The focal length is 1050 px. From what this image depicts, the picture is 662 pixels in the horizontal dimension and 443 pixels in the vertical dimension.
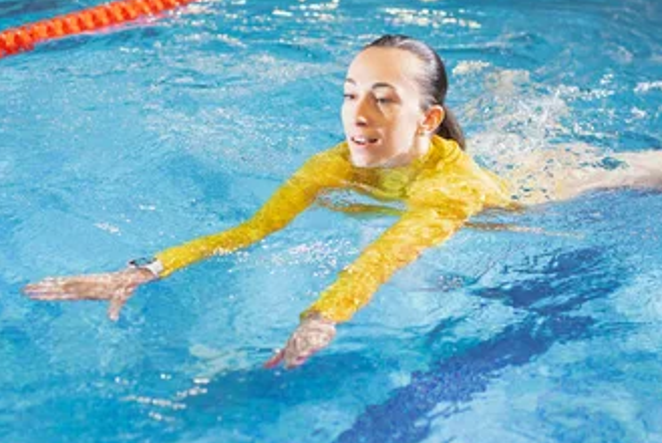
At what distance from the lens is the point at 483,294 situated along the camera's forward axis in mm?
3224

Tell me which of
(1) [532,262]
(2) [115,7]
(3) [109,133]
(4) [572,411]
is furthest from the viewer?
(2) [115,7]

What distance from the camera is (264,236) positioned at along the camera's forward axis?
10.5 feet

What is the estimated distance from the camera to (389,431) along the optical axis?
263 cm

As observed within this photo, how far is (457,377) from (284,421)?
1.66 ft

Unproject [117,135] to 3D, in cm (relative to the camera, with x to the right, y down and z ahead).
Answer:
(-88, -35, 443)

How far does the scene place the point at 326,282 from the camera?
3260 millimetres

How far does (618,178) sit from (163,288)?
1.68 metres

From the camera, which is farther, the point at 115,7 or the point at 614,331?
the point at 115,7

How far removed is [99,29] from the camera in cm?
614

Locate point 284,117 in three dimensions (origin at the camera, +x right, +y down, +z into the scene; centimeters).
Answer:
(-20, -45, 467)

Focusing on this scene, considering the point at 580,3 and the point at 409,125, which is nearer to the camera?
the point at 409,125

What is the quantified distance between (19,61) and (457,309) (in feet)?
10.8

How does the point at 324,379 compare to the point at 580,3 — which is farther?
the point at 580,3

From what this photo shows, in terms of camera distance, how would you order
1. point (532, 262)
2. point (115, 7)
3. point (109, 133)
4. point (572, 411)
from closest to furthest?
1. point (572, 411)
2. point (532, 262)
3. point (109, 133)
4. point (115, 7)

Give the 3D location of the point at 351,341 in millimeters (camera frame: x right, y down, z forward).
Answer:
(57, 340, 2974)

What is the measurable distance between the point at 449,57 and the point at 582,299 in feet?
8.29

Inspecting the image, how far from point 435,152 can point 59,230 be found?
1351 mm

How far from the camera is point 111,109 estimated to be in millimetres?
4748

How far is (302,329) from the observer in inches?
95.4

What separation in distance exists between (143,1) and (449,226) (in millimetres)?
4095

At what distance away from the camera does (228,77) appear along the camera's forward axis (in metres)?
5.18

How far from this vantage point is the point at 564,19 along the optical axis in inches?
237
